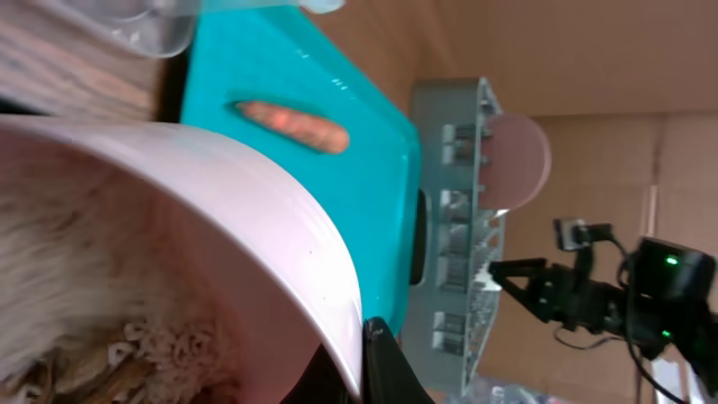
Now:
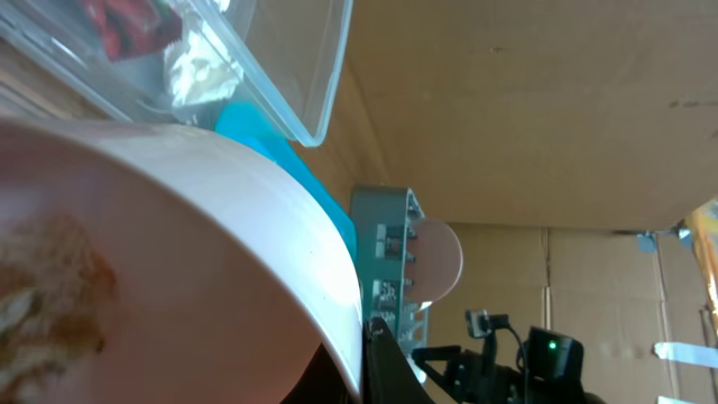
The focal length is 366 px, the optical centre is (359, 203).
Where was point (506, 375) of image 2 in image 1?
[604, 292]
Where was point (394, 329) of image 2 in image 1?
[465, 241]
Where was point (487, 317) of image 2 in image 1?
[584, 227]
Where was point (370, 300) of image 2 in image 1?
[438, 211]
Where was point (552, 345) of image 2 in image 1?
[671, 259]
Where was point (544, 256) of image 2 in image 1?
[653, 149]
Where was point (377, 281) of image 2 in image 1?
[445, 190]
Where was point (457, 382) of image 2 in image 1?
[542, 300]
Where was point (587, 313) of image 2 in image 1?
[706, 214]
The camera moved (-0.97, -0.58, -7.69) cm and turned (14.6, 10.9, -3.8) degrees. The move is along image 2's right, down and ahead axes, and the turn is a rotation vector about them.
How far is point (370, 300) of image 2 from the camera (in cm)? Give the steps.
Same point in image 1: (438, 211)
Lens distortion: small
With the camera's turn undone = (438, 211) rotated by (-14.6, -10.9, 3.8) degrees = (365, 309)
Disparity in y = 309 - 300 = 9 px, too small to triangulate
Estimated depth ≈ 61.9 cm
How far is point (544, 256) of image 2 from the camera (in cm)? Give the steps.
Same point in image 1: (653, 149)
Lens distortion: small
With the camera's turn undone = (653, 149) rotated by (-14.6, -10.9, 3.8) degrees = (552, 259)
Disparity in x = 552 - 544 = 8 px, too small to triangulate
Estimated depth ≈ 112.0 cm
